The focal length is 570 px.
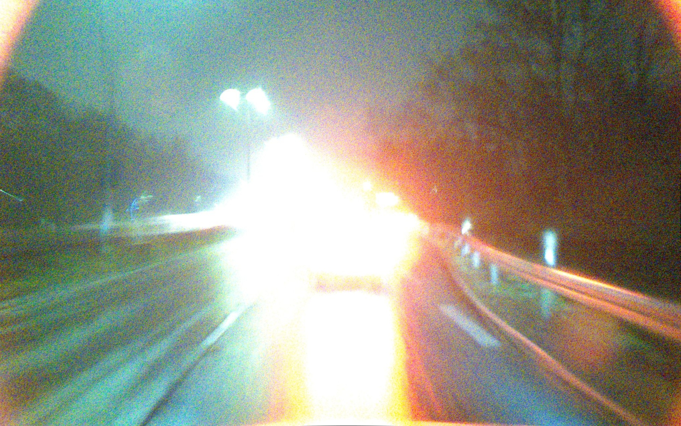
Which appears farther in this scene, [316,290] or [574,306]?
[316,290]

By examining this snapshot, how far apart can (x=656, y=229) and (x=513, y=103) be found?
43.3ft

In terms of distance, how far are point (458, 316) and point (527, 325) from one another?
1099 millimetres

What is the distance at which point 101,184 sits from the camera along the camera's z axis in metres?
16.9

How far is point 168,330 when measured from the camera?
24.0 feet

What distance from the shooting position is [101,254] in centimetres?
1609

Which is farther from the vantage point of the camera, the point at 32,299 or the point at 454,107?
the point at 454,107

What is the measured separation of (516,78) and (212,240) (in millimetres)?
15481

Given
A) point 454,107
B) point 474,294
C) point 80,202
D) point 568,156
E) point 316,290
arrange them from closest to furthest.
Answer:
point 474,294
point 316,290
point 568,156
point 454,107
point 80,202

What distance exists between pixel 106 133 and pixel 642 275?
47.3 feet

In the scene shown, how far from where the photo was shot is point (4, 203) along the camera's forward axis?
1571 inches

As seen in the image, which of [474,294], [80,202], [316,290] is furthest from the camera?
[80,202]

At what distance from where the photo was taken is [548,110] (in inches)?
913

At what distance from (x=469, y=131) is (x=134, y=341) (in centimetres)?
2504

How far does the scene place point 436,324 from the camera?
7.94 m

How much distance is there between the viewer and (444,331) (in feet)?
24.6

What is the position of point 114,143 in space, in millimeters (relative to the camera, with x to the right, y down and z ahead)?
(-6858, -1870, 16951)

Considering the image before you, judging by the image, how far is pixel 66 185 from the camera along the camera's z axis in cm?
4447

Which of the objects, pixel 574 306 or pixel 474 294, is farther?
pixel 474 294

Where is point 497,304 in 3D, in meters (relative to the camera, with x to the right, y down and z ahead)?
(2.54, 1.51, 9.61)

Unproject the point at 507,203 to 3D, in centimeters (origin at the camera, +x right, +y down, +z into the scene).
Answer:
(818, -28, 2895)

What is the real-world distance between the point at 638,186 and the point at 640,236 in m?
1.08

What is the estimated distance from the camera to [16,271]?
37.8 ft
